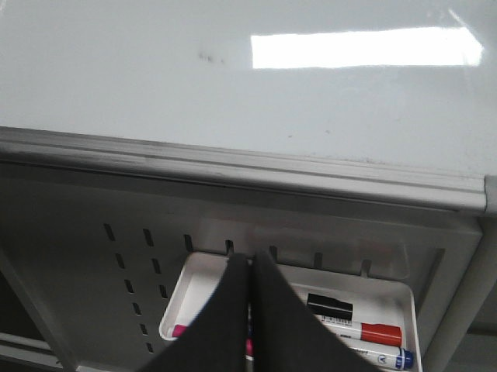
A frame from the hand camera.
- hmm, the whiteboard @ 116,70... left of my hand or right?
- Left
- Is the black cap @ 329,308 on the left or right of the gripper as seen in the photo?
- Right
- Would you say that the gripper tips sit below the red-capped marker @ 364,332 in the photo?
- No
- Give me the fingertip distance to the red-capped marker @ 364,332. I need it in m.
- 0.230 meters
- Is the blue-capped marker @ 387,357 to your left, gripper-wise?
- No
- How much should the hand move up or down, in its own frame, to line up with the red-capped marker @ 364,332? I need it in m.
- 0.154 meters down
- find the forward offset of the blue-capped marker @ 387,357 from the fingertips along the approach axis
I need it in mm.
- 127 millimeters
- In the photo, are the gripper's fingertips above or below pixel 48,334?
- Above
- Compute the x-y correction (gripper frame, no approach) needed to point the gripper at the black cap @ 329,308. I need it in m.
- 0.068 meters right / 0.148 meters down
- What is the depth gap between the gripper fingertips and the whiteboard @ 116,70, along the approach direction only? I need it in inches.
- 6.5 inches
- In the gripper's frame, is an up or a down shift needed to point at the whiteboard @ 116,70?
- Up
